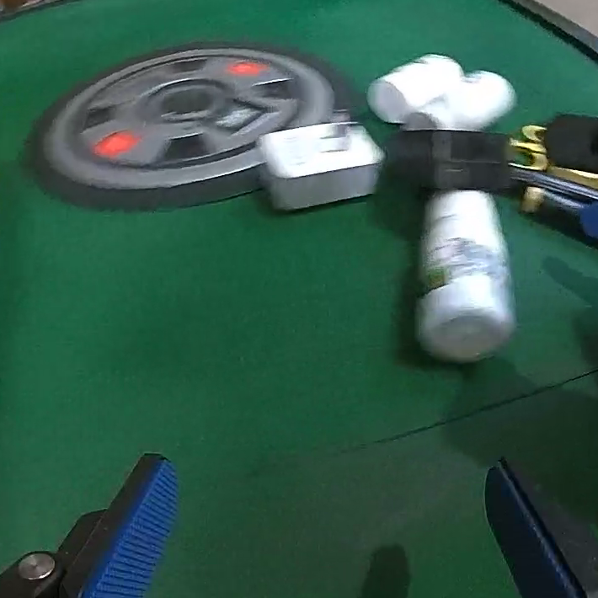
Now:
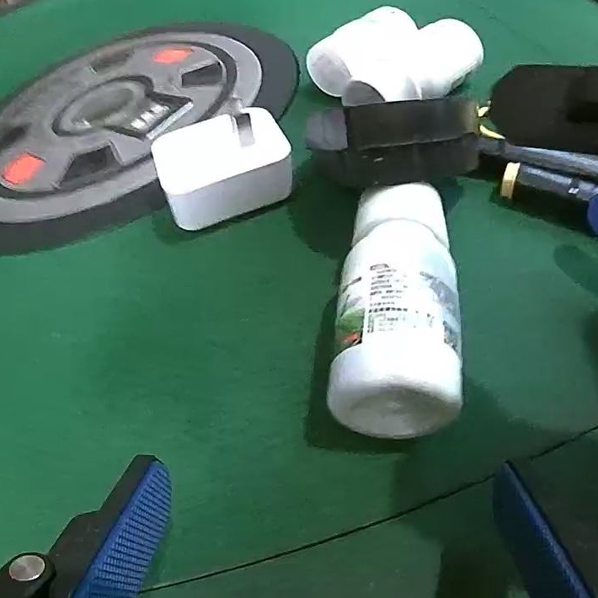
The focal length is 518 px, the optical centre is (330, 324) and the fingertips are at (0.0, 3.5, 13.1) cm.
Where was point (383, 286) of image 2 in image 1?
[463, 250]
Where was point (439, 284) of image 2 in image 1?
[499, 254]
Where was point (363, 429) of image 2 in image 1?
[440, 349]
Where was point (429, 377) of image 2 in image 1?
[496, 310]
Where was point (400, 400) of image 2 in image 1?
[475, 325]
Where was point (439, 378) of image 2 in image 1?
[500, 313]
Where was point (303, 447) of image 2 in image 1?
[388, 366]
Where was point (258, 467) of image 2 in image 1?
[350, 382]
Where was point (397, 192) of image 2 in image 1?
[463, 195]
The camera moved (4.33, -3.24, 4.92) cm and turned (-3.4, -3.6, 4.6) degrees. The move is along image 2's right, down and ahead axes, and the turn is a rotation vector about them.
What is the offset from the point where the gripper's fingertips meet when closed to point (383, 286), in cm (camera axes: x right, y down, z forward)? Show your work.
Match in image 1: (463, 250)
Lens distortion: small
With the camera's turn undone = (463, 250) rotated by (3.4, 3.6, -4.6) degrees = (492, 205)
Shift in x = 492 - 383 = 109 px
Pixels from centre = 492 - 330 = 162 px
Depth = (focal length * move right - pixels from centre * move ahead) / shift = (518 * 4.33 - 162 * 4.92) / 109 = (2242.94 - 797.04) / 109 = 1445.9 / 109 = 13.3 cm
Right of the camera = (x - centre x) * depth / focal length = (383 - 330) * 13.3 / 518 = 1.4 cm
Down from the camera = (y - centre y) * depth / focal length = (286 - 324) * 13.3 / 518 = -1.0 cm
Offset = (right, down, depth) - fingertips = (1.4, -1.0, 13.3) - (0.0, 3.5, 13.1) = (1.4, -4.5, 0.2) cm
Between the fingers? no
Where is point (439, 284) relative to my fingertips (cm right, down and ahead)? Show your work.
Match in image 1: (499, 254)
Lens distortion: too large to triangulate
Depth by eye: about 13.5 cm
Right of the camera = (x - centre x) * depth / focal length = (439 - 330) * 13.5 / 518 = 2.8 cm
Down from the camera = (y - centre y) * depth / focal length = (284 - 324) * 13.5 / 518 = -1.0 cm
Offset = (right, down, depth) - fingertips = (2.8, -1.0, 13.5) - (0.0, 3.5, 13.1) = (2.8, -4.5, 0.4) cm
Between the fingers? no
